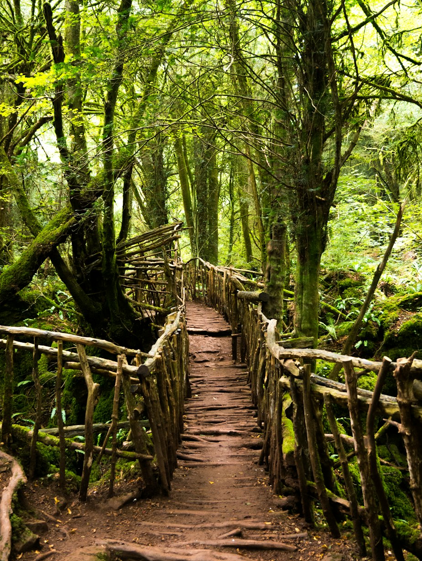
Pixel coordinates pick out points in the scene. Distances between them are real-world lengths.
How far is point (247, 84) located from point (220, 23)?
10.9 feet

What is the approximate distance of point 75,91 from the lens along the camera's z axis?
21.2 ft

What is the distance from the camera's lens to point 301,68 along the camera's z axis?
472 centimetres

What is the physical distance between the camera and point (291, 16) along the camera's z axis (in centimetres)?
483

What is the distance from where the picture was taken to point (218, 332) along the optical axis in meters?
10.2

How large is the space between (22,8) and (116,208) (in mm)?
11121

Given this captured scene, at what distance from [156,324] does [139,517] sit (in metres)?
5.38

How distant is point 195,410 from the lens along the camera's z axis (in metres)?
6.66

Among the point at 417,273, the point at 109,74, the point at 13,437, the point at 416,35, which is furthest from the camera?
the point at 417,273

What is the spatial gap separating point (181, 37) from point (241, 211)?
302 inches

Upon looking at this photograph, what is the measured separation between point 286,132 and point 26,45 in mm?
6306

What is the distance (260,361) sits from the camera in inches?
222

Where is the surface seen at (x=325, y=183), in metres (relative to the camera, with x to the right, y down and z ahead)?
(1.39, -1.18, 4.99)

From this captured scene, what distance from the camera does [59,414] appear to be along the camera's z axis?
12.6 ft

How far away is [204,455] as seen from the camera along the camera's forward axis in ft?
17.3

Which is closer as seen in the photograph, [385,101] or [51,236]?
[51,236]

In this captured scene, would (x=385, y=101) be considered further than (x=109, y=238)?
Yes

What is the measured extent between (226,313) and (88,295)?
4.14m

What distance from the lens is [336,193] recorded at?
360 inches

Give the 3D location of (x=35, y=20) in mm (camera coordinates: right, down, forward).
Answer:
(-3528, -5241, 8165)

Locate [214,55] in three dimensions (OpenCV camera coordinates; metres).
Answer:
(0.07, -4.31, 7.80)

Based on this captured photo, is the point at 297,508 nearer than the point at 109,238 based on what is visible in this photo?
Yes

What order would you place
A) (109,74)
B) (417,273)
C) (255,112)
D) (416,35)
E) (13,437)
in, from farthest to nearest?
(417,273)
(416,35)
(255,112)
(109,74)
(13,437)
